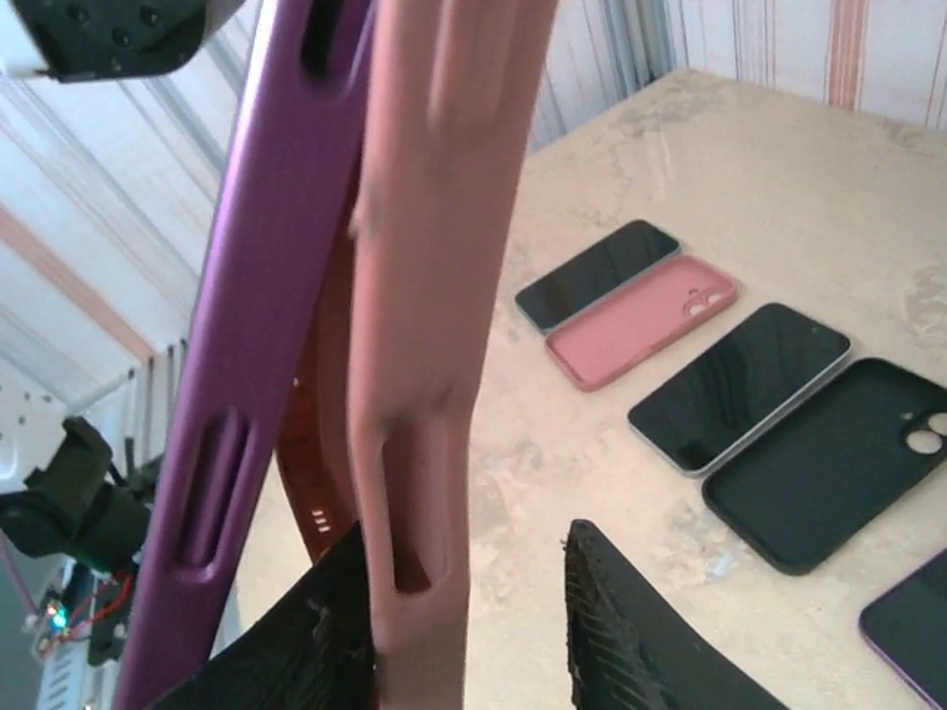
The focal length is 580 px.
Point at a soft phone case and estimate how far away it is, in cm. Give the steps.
Pixel: (678, 295)
Edges: (562, 369), (717, 269)
Apparent size = √((717 - 562)² + (369 - 269)²) = 184 px
Actual size ≈ 15.6 cm
Distance from the camera = focal length · actual size / apparent size = 580 · 15.6 / 184 = 49.2 cm
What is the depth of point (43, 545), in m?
0.44
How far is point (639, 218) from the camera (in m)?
0.57
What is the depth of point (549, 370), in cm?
48.3
